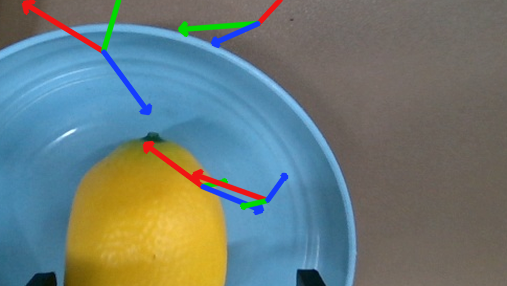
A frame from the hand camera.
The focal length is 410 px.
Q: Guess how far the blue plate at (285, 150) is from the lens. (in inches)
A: Approximately 6.7 inches.
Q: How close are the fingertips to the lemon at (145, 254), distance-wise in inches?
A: Approximately 1.4 inches.
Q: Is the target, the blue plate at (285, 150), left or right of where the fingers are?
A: Right.
